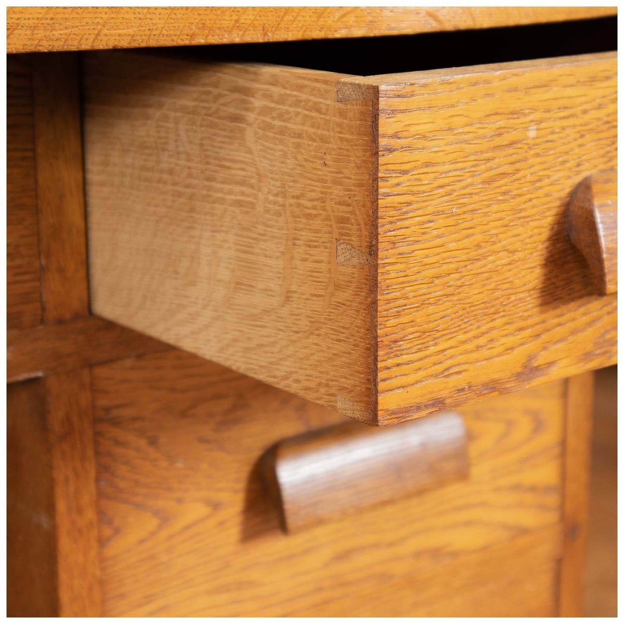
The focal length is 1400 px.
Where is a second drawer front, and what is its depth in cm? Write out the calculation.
Pixel: (321, 567)
Endpoints: (99, 481), (560, 533)
Size in pixels = √((560 − 99)² + (533 − 481)²) = 464 px
Actual size ≈ 30.0 cm
Distance from the camera = focal length × actual size ÷ size in pixels = 1400 × 30.0 ÷ 464 = 90.5 cm
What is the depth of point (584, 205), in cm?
66.4
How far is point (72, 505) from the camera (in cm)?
82.2
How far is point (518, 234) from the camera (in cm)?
65.5
